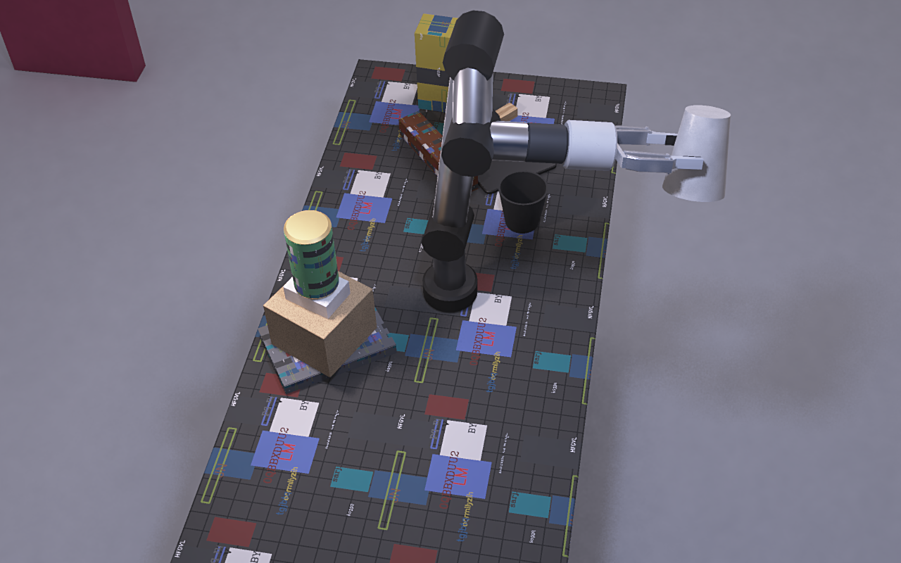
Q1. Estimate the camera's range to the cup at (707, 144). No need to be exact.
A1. 1.5 m.

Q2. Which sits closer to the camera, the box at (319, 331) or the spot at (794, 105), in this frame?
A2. The box at (319, 331).

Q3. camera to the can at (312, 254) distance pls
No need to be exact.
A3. 1.6 m.

